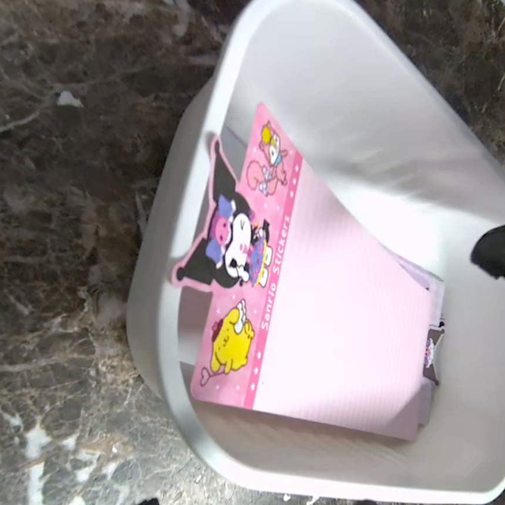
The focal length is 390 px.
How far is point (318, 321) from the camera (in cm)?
21.2
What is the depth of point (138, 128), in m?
0.168
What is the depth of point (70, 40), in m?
0.153
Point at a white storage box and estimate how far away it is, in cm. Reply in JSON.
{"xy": [311, 60], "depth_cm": 16.3}
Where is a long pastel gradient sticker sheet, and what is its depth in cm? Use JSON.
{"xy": [323, 313], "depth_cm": 21.4}
